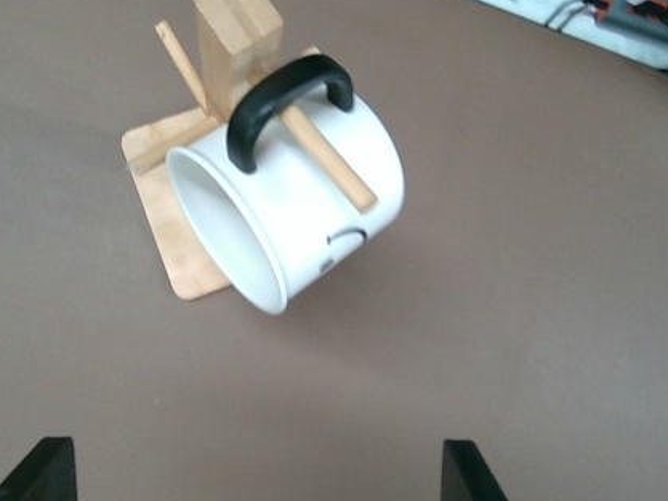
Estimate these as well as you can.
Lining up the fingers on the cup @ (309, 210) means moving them 0.015 meters to the right and 0.065 meters up.
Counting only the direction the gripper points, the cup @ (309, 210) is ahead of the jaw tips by 0.118 meters.
